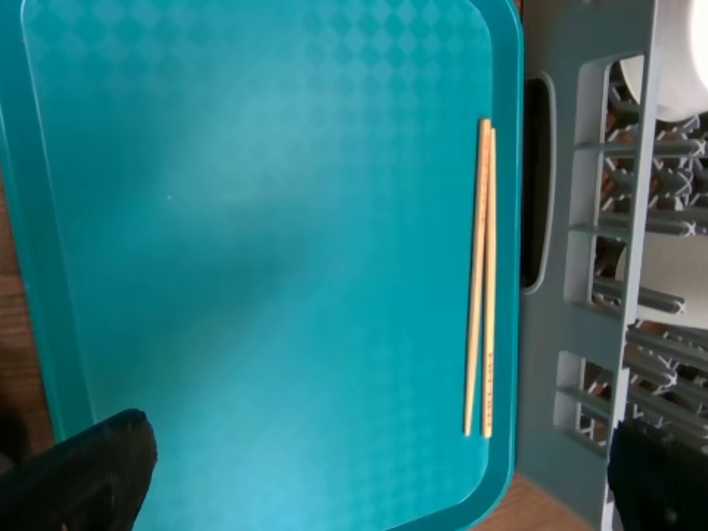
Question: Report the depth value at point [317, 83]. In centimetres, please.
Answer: Approximately 29.1 centimetres.

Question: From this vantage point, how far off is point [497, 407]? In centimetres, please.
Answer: Approximately 37.4 centimetres.

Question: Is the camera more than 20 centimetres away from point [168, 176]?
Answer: Yes.

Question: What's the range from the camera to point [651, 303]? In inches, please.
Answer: Approximately 12.6 inches.

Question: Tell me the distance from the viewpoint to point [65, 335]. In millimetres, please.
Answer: Approximately 265 millimetres.

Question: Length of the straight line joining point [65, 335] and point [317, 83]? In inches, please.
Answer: Approximately 7.9 inches.

